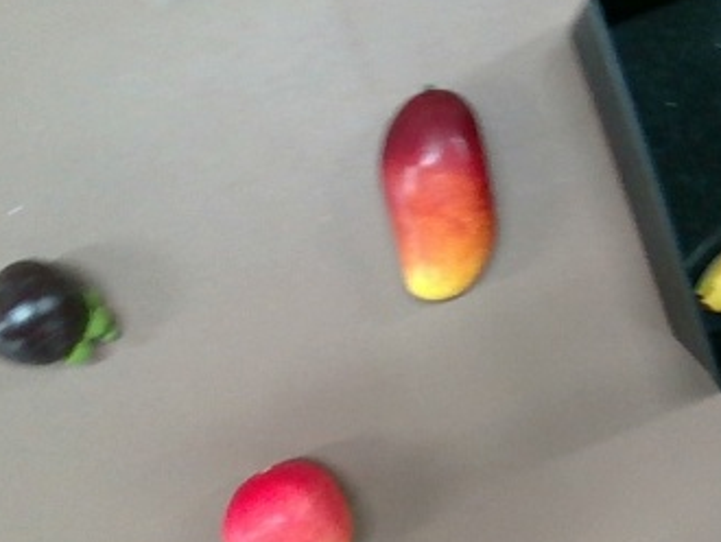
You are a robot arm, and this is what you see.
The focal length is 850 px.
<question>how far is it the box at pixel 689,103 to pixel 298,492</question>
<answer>~342 mm</answer>
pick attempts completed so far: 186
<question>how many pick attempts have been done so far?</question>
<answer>186 pick attempts have been completed so far.</answer>
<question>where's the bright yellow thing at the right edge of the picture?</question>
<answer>in the dark box</answer>
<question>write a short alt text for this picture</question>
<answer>a mango, a dark purple eggplant and a red fruit lie on a plain surface near a dark box.</answer>
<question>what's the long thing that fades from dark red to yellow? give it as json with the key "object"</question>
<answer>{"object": "mango"}</answer>
